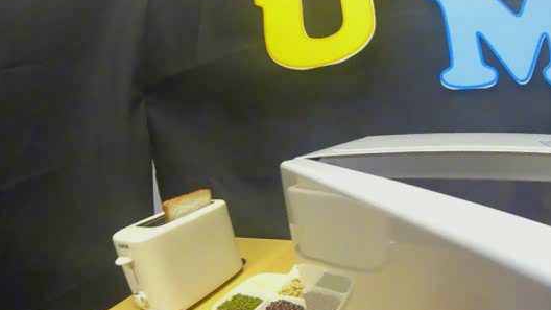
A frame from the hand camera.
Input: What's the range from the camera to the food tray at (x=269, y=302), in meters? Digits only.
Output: 0.469
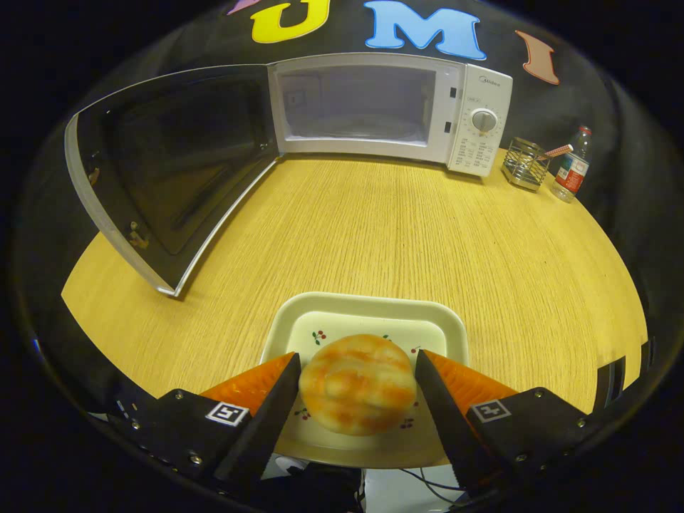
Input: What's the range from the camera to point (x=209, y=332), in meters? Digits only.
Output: 0.198
